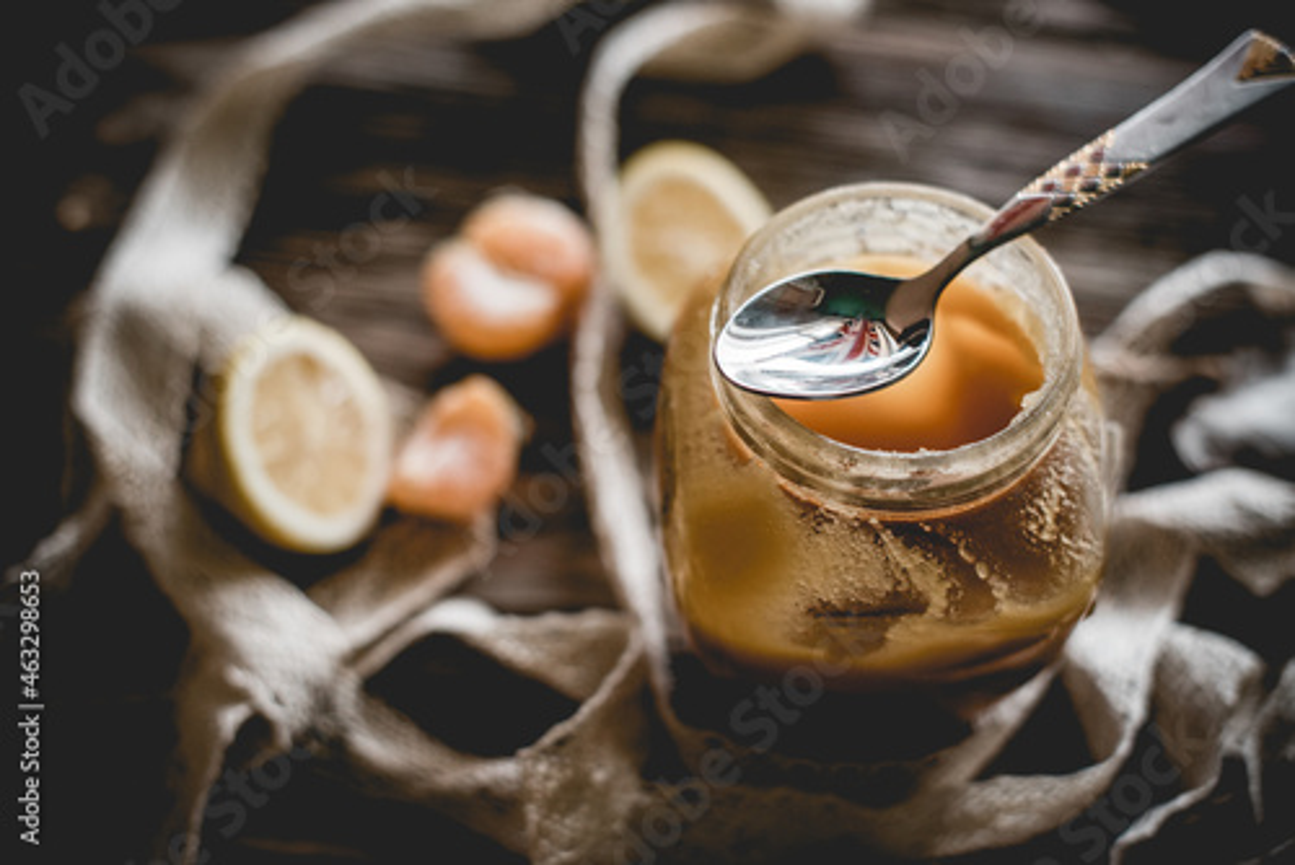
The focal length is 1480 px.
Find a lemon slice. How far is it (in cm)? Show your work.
Pixel: (296, 438)
Endpoints: (288, 319), (306, 550)
Span in pixels = sqrt((306 - 288)^2 + (550 - 319)^2) = 232 px
Real span: about 5.9 cm
Depth = focal length * real span / span in pixels = 1480 * 5.9 / 232 = 37.6 cm
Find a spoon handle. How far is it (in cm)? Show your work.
Pixel: (1146, 138)
Endpoints: (969, 249), (1285, 47)
Span in pixels = sqrt((1285 - 969)^2 + (249 - 47)^2) = 375 px
Real span: about 6.7 cm
Depth = focal length * real span / span in pixels = 1480 * 6.7 / 375 = 26.4 cm
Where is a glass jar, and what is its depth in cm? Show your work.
Pixel: (881, 516)
Endpoints: (861, 185), (892, 687)
Span in pixels = sqrt((892 - 861)^2 + (687 - 185)^2) = 503 px
Real span: about 9.7 cm
Depth = focal length * real span / span in pixels = 1480 * 9.7 / 503 = 28.5 cm
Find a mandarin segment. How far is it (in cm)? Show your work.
Pixel: (508, 278)
Endpoints: (444, 335), (576, 216)
Span in pixels = sqrt((576 - 444)^2 + (335 - 216)^2) = 178 px
Real span: about 4.7 cm
Depth = focal length * real span / span in pixels = 1480 * 4.7 / 178 = 39.1 cm
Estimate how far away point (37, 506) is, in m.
0.392
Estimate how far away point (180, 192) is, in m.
0.400
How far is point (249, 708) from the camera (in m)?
0.358
